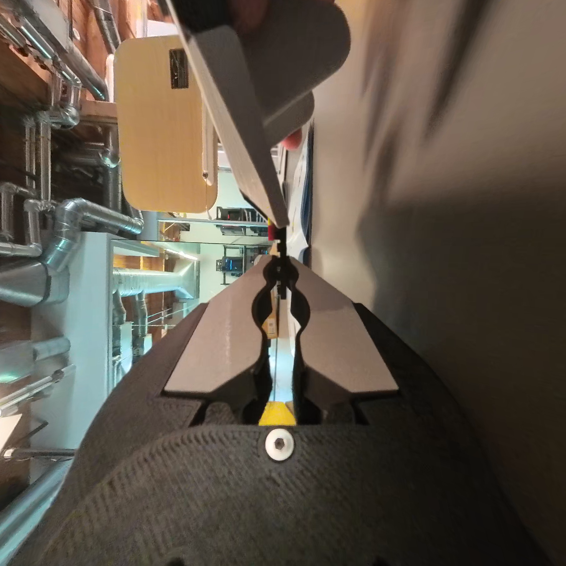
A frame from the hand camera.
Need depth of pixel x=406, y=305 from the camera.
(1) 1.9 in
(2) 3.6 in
2
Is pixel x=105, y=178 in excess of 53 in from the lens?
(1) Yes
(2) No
1
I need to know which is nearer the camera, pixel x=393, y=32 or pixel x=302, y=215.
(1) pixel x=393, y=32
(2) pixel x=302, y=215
1
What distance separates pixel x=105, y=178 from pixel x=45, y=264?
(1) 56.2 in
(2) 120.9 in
1
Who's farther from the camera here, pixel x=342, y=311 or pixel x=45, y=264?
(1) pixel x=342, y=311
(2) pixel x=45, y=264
2
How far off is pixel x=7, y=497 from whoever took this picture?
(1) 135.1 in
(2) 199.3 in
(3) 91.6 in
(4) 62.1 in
3
